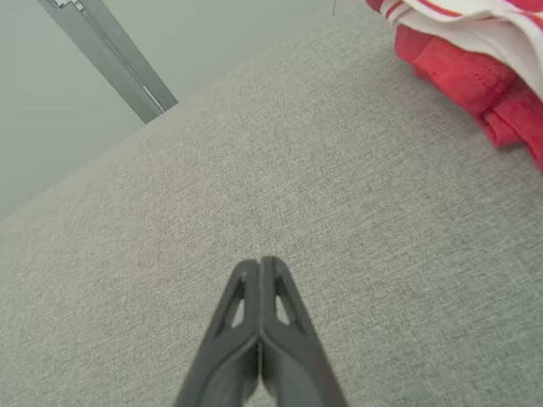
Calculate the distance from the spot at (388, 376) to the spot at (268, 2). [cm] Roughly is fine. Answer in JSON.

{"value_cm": 67}

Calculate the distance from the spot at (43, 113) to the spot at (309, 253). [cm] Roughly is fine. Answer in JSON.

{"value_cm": 69}

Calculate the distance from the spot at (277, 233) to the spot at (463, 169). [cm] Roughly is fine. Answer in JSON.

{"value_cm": 9}

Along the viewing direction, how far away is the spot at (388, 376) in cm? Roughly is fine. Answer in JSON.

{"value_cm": 15}

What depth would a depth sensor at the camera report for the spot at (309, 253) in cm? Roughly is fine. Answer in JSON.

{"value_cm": 20}

